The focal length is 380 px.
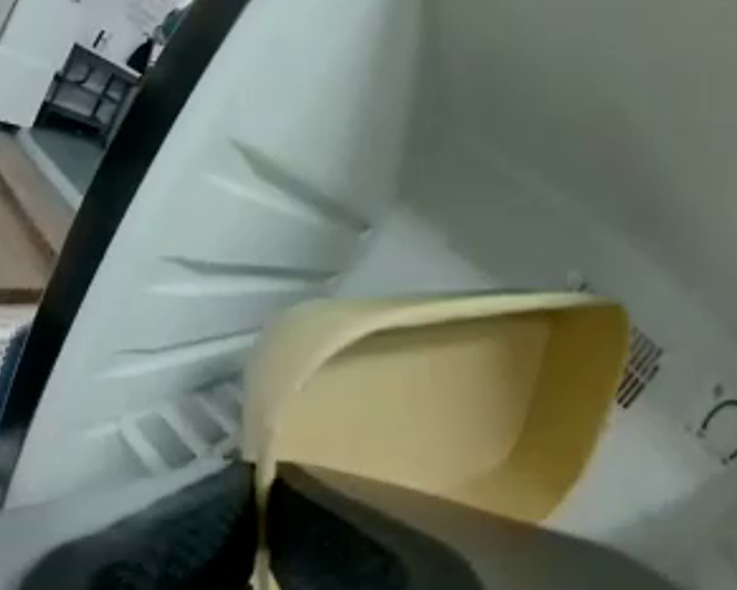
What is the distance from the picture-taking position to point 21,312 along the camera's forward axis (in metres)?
1.234

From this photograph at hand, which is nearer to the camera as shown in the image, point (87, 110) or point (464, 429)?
point (464, 429)

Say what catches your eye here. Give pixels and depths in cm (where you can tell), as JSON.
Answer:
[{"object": "white inner wall", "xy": [669, 84]}, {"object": "pale yellow container", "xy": [452, 398], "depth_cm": 17.7}]

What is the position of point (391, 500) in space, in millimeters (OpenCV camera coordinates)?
(7, 50, 90)

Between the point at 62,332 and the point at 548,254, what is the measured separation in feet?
0.922

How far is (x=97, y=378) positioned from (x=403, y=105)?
18.1 cm

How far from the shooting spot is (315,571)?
0.294ft

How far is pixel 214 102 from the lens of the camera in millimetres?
85

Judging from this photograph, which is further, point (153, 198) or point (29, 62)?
point (29, 62)

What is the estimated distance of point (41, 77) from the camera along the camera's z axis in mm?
1872

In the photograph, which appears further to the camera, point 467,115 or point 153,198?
point 467,115

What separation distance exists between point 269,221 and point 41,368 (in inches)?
4.08

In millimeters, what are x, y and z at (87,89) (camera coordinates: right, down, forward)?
(-2369, -1829, 2469)

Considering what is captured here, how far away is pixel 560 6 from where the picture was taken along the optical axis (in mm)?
111

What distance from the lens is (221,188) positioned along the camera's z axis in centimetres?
10.9

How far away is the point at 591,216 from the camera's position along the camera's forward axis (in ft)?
0.819

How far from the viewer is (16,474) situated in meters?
0.114

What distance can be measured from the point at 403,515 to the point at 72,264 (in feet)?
0.383
